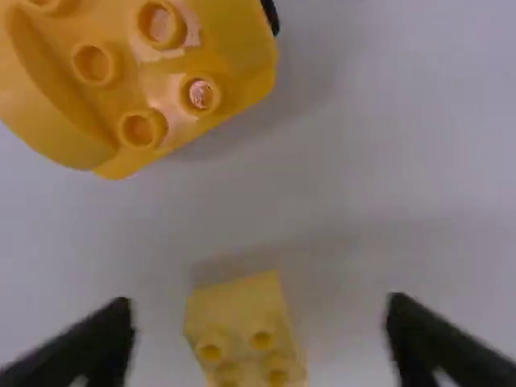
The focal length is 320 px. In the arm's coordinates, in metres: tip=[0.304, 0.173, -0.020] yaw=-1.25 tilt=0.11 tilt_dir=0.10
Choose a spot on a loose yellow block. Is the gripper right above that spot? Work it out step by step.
Loose yellow block: pixel (241, 310)
Going straight down, the gripper lands at: (261, 313)
Gap right in the picture ≈ -0.006 m
Gap up in the picture ≈ 0.000 m
Picture right, in the arm's axes = (cos(yaw), sin(yaw)) = (cos(-1.25), sin(-1.25)) = (0.315, -0.949)
Picture up, in the arm's axes = (-sin(yaw), cos(yaw)) = (0.949, 0.315)
Move = gap right × picture right + gap up × picture up = -0.006 × (0.315, -0.949) + 0.000 × (0.949, 0.315) = (-0.002, 0.006) m
Goal = tip + move = (0.304, 0.173) + (-0.002, 0.006) = (0.302, 0.179) m
Distance to move = √((-0.002)² + 0.006²) = 0.006 m
Lined up (within 0.02 m)? 0.006 < 0.02, so yes
